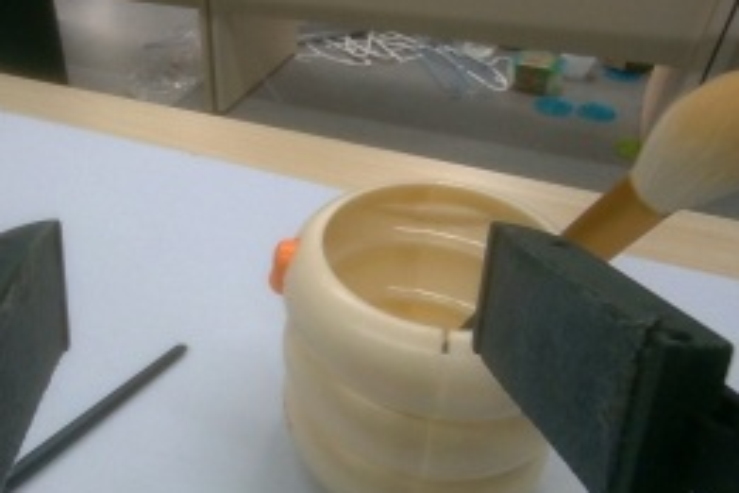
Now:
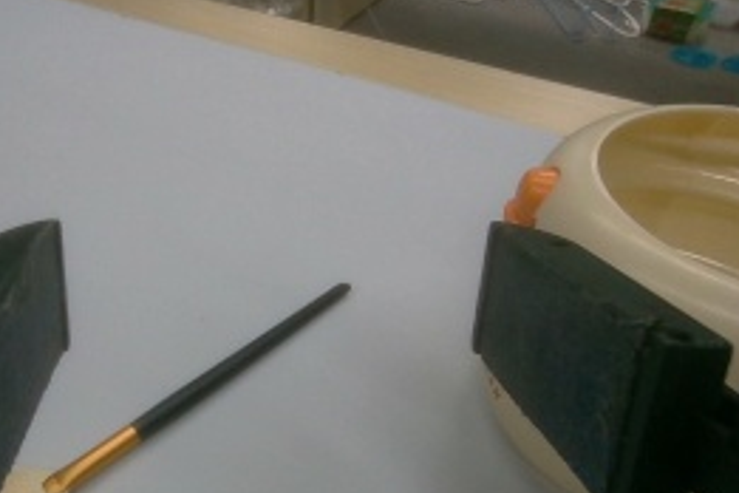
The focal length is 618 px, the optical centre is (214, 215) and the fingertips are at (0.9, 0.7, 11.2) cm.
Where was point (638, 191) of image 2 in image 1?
[388, 248]
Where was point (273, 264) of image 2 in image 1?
[122, 333]
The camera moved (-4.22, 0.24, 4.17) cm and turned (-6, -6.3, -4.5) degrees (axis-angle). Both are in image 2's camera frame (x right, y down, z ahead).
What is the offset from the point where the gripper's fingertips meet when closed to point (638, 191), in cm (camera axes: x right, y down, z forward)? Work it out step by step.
Match in image 1: (388, 248)
Lens distortion: small
With the camera's turn undone = (388, 248) rotated by (6, 6.3, 4.5) degrees = (463, 200)
Shift in x = 463 − 638 = -175 px
Pixels from centre = 463 − 214 = 249 px
Depth = (focal length × move right − pixels from centre × move ahead) / shift = (618 × (-4.22) − 249 × 4.17) / (-175) = (-2607.96 − 1038.33) / (-175) = -3646.29 / (-175) = 20.8 cm
Right of the camera ≈ 14.4 cm
Down from the camera ≈ -0.8 cm
Offset = (right, down, depth) − fingertips = (14.4, -0.8, 20.8) − (0.9, 0.7, 11.2) = (13.5, -1.5, 9.6) cm
Would closing now pinch that exact spot? no
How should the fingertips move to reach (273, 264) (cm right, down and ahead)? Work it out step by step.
Match in image 1: (122, 333)
Lens distortion: small
With the camera's turn undone = (122, 333) rotated by (6, 6.3, 4.5) degrees = (185, 261)
Shift in x = 185 − 273 = -88 px
Pixels from centre = 185 − 214 = -29 px
Depth = (focal length × move right − pixels from centre × move ahead) / shift = (618 × (-4.22) − (-29) × 4.17) / (-88) = (-2607.96 − (-120.93)) / (-88) = -2487.03 / (-88) = 28.3 cm
Right of the camera = (x − centre x) × depth / focal length = (273 − 214) × 28.3 / 618 = 2.7 cm
Down from the camera = (y − centre y) × depth / focal length = (264 − 215) × 28.3 / 618 = 2.2 cm
Offset = (right, down, depth) − fingertips = (2.7, 2.2, 28.3) − (0.9, 0.7, 11.2) = (1.8, 1.5, 17.1) cm
Would closing now pinch that exact spot? no
